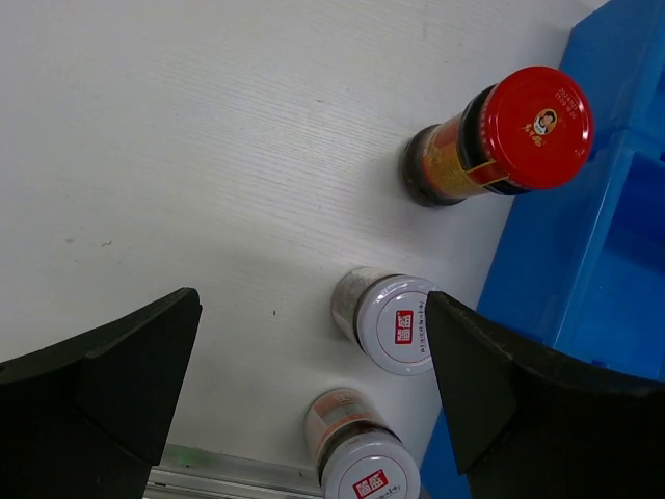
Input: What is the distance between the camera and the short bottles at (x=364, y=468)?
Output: Maybe 0.244 metres.
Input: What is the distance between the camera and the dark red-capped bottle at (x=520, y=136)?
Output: Maybe 0.213 metres.
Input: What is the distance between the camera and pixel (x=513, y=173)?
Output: Maybe 0.213 metres.
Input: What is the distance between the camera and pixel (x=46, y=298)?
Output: Maybe 0.297 metres.
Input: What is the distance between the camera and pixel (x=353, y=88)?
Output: Maybe 0.332 metres.
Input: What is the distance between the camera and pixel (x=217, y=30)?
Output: Maybe 0.312 metres.
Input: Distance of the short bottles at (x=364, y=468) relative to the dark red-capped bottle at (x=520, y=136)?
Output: Roughly 0.209 metres in a straight line.
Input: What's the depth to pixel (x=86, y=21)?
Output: 0.296 metres.
